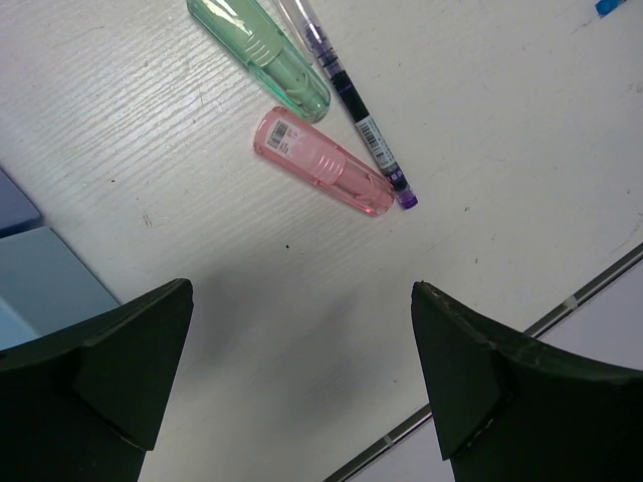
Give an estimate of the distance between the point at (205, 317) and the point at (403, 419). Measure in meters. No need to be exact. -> 0.15 metres.
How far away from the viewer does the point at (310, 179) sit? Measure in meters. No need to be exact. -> 0.21 metres.
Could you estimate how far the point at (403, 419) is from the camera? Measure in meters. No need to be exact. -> 0.27 metres.
